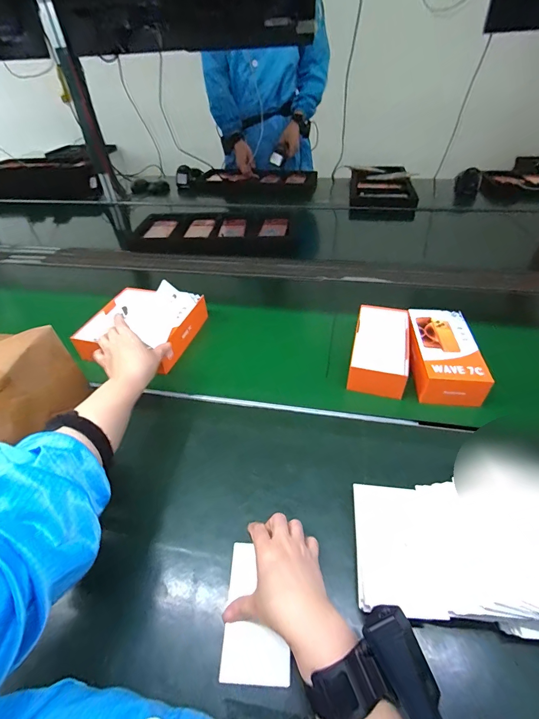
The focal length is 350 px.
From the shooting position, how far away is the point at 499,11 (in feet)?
2.845

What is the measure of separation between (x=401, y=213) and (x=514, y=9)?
0.512 metres

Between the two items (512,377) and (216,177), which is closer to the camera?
(512,377)

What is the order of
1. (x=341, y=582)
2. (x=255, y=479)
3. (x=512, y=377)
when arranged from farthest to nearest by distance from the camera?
(x=512, y=377) > (x=255, y=479) > (x=341, y=582)

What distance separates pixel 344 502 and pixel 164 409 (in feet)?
0.973

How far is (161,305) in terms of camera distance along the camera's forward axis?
0.652m

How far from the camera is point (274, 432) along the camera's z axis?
0.509m

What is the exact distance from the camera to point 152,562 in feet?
1.323

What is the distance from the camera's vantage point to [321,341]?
666mm

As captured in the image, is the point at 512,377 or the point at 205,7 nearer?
the point at 512,377

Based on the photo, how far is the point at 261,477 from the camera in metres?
0.464

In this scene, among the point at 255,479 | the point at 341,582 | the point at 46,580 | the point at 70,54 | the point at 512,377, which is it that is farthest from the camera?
the point at 70,54

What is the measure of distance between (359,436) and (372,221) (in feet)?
3.111

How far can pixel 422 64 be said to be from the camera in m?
1.212

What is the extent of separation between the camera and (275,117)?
1413 millimetres

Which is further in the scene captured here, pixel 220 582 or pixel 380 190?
pixel 380 190

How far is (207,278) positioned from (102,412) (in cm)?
55.0

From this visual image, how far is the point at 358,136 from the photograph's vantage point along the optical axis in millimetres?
1453

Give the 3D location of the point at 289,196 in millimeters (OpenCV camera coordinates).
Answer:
(79, -651, 1379)

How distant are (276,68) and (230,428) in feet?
4.731

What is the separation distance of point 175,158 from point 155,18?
0.521 metres

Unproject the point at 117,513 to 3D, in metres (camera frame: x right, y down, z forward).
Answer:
(-0.192, 0.194, 0.436)

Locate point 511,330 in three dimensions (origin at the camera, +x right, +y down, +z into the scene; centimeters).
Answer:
(48.1, -5.8, 68.5)
